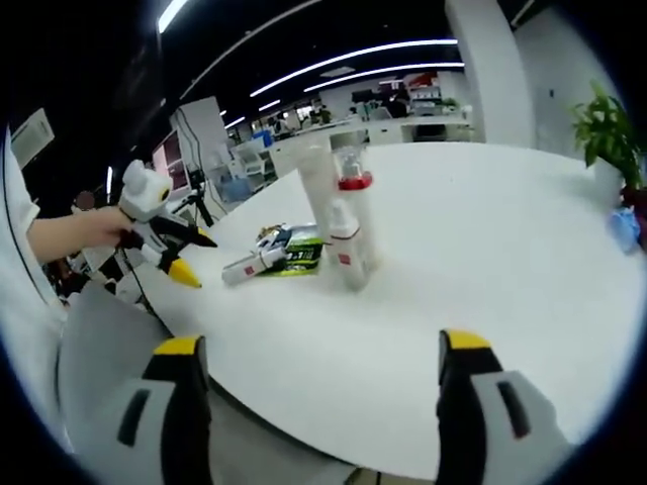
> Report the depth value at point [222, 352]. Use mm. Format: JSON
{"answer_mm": 228}
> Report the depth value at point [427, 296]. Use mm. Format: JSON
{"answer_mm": 222}
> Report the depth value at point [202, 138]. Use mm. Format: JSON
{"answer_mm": 3843}
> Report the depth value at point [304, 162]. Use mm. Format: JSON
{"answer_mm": 254}
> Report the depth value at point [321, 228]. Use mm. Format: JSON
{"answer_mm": 305}
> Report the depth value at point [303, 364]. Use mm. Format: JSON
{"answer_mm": 195}
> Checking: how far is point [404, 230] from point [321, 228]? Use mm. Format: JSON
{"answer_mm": 147}
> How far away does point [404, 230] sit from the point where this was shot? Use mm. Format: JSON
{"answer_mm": 344}
